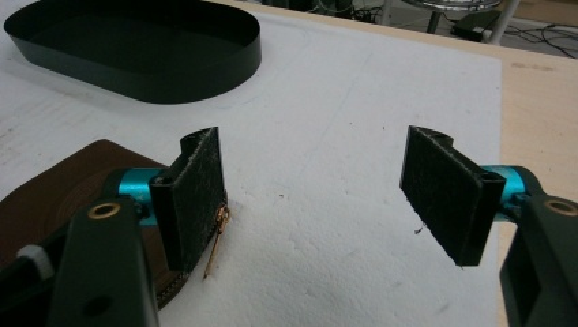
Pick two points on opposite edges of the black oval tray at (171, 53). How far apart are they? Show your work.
Real size ≈ 24.4 cm
Edge pixels: (22, 51), (259, 51)
Size in the image = 259 - 22 = 237 px
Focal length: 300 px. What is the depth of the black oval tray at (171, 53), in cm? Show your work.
Depth = focal length × real size / size in the image = 300 × 24.4 / 237 = 30.9 cm
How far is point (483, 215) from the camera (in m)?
0.07
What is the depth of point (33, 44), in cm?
28.5
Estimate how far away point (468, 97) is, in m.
0.26
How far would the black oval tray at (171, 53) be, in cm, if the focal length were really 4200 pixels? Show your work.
Depth = focal length × real size / size in the image = 4200 × 24.4 / 237 = 432.4 cm
